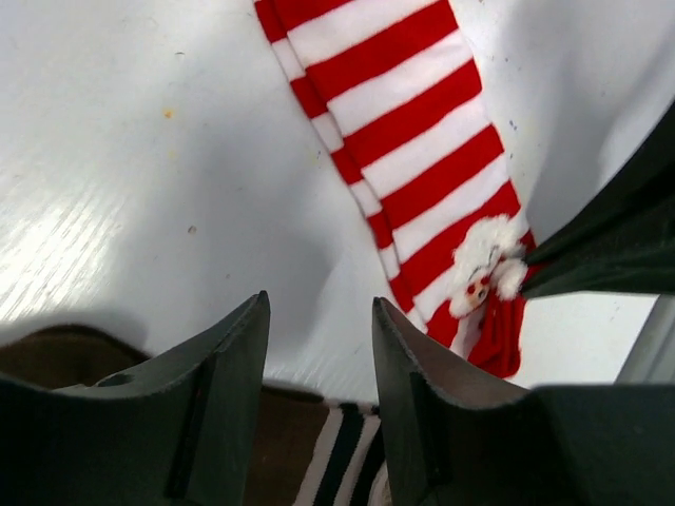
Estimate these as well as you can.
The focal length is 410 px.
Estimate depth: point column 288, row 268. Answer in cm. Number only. 17.5
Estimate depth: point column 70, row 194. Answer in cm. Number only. 14.0
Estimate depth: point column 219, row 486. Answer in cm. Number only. 9.1
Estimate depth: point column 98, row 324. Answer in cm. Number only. 14.8
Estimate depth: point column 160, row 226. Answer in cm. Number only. 15.3
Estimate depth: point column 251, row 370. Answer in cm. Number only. 11.9
